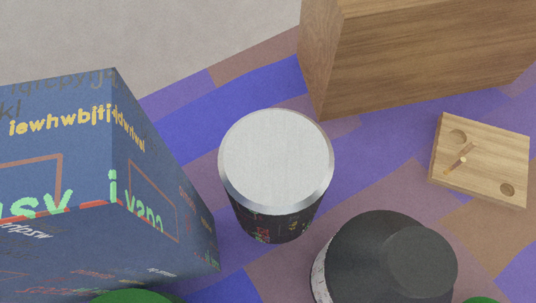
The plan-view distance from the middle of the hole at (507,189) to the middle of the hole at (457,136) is 6.2 centimetres.
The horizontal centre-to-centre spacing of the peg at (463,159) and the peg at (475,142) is 2.6 centimetres.
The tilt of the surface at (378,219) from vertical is 36 deg.
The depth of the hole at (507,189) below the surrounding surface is 0.7 centimetres.
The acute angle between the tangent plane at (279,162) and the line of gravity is 90 deg.
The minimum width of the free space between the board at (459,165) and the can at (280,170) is 10.8 centimetres.
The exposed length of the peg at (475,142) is 2.5 centimetres.
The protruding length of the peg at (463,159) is 3.1 centimetres.
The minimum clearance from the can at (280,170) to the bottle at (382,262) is 2.1 centimetres.
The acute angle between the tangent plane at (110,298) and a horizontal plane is 0 deg.
